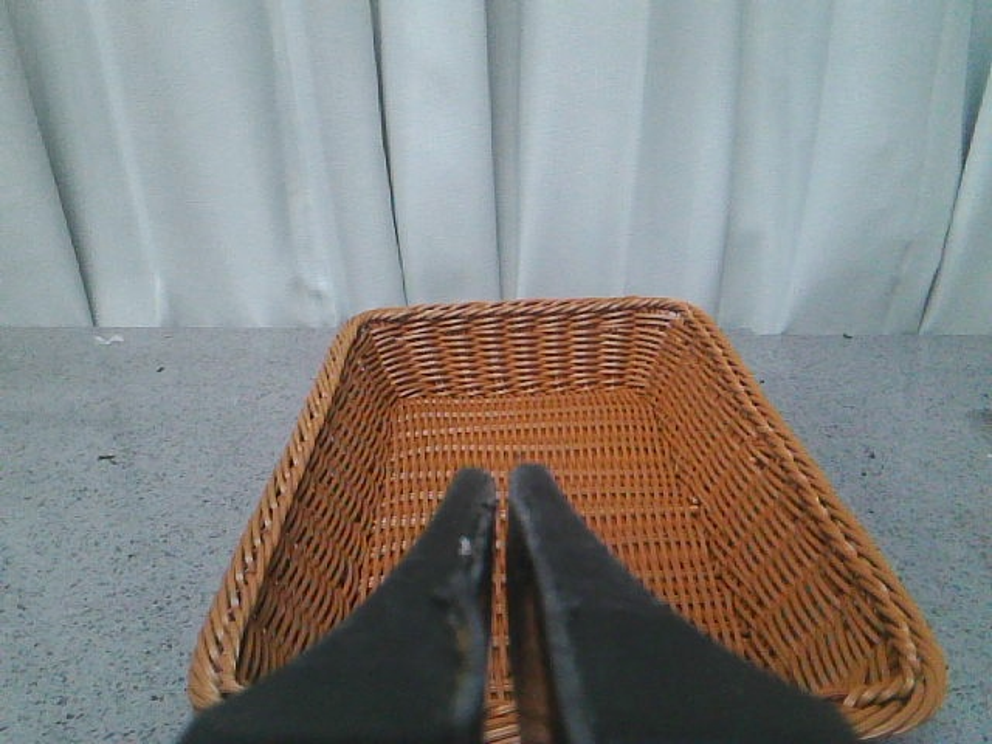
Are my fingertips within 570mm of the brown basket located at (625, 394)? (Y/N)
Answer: Y
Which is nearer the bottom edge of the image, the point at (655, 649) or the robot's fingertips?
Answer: the point at (655, 649)
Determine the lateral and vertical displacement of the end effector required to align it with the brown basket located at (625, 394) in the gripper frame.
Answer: right by 92mm; down by 142mm
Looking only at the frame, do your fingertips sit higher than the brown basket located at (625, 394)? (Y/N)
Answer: N
